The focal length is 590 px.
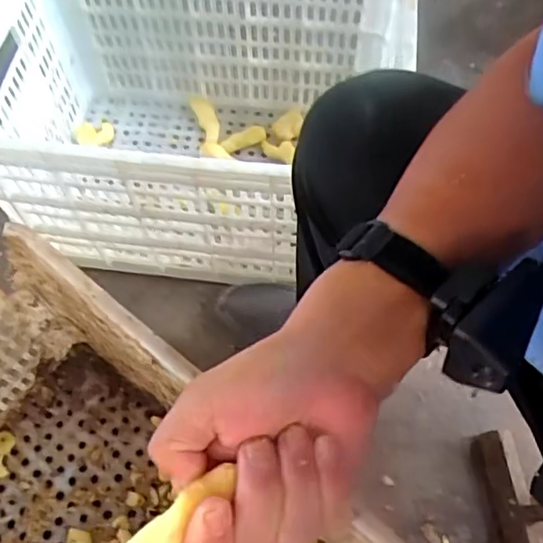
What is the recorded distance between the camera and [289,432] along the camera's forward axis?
0.273 metres

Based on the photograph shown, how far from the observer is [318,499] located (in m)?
0.262

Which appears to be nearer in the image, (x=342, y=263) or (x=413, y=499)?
(x=342, y=263)

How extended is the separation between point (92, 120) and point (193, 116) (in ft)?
0.541

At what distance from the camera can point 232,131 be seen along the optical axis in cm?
97.0

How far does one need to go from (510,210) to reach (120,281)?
2.184ft

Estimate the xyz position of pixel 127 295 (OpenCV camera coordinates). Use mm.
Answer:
(-212, 35, 869)

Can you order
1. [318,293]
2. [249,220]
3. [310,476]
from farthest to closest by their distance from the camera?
[249,220] → [318,293] → [310,476]

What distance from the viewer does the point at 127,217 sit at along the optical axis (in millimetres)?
713

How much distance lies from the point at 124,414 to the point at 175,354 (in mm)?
299

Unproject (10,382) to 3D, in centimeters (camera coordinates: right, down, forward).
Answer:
(-32.5, 13.9, 72.7)

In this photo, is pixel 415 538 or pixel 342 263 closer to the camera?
pixel 342 263

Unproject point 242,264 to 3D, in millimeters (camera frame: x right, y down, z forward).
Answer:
(-40, -10, 821)

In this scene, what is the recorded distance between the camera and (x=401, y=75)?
15.14 inches

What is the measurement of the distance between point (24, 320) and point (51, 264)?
0.161m

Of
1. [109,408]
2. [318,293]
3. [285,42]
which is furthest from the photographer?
[285,42]

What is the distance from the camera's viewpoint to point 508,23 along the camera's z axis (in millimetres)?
1163

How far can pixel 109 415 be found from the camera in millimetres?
764

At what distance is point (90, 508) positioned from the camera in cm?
71.0

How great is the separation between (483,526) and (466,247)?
0.553 metres

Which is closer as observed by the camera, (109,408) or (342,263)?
(342,263)

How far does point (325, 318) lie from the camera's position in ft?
0.948

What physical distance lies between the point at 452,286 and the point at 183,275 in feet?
2.027
